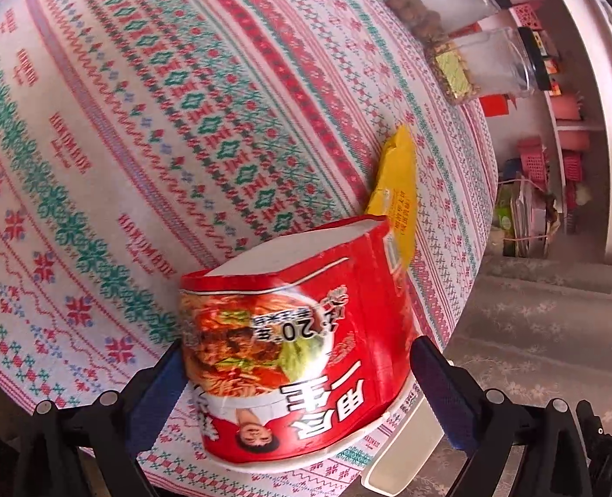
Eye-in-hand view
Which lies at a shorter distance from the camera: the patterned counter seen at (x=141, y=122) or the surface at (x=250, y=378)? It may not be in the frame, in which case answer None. The surface at (x=250, y=378).
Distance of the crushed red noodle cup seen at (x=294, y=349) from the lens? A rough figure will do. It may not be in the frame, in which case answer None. 84mm.
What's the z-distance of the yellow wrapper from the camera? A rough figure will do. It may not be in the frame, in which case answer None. 209mm.
